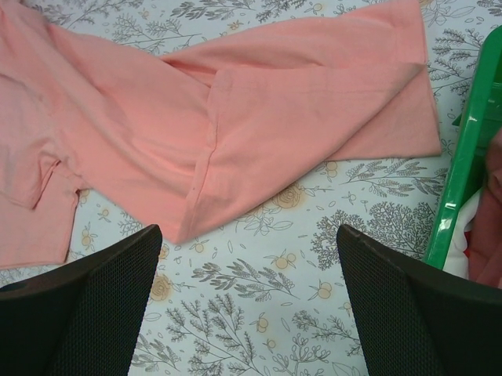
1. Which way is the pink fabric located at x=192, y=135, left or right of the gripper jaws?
I'm going with left.
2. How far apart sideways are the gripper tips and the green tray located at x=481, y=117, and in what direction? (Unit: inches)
Maybe 6.4 in to the right.
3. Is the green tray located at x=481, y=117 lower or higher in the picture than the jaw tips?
The green tray located at x=481, y=117 is higher in the picture.
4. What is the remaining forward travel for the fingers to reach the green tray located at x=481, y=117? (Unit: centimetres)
Roughly 9.7 cm.
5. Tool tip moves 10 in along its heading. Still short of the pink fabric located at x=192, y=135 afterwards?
no
